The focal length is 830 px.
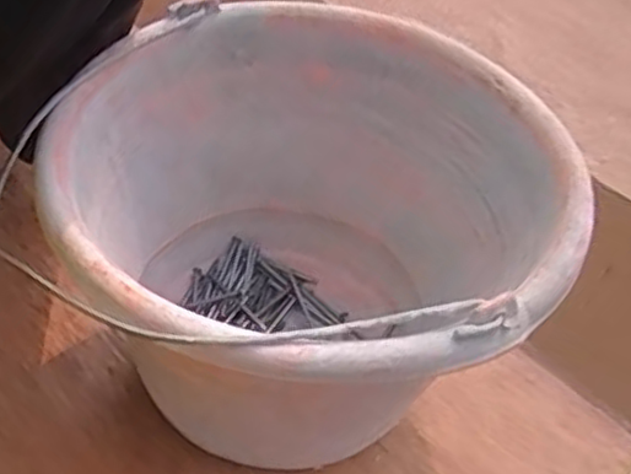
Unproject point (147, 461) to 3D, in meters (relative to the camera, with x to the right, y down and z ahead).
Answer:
(-0.090, 0.120, 0.433)

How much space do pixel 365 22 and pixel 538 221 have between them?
0.463ft

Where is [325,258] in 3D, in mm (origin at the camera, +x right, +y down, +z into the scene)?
(6, 14, 540)

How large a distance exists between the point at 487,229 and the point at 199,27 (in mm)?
183

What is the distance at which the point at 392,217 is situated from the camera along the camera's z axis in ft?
1.675

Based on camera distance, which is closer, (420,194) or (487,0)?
(420,194)

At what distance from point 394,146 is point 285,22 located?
96 mm

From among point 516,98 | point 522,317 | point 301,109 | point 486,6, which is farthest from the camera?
point 486,6

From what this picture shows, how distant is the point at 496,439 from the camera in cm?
48.3

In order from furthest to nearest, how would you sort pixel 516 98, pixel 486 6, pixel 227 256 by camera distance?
pixel 486 6 > pixel 227 256 > pixel 516 98

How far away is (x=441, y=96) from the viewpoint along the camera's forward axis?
1.523 feet

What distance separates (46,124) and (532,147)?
22.8 centimetres

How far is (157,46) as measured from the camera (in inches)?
16.50

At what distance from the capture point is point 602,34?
0.862 metres

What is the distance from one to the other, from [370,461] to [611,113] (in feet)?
1.502

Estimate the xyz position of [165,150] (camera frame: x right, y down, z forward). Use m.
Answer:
(-0.084, -0.048, 0.457)

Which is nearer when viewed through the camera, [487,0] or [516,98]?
[516,98]

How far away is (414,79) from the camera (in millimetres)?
465

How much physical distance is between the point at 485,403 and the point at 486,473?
51mm

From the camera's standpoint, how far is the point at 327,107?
1.597 ft

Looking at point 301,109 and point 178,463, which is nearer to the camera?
point 178,463

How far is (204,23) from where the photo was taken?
434 mm

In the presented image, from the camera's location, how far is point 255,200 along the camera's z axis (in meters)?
0.517
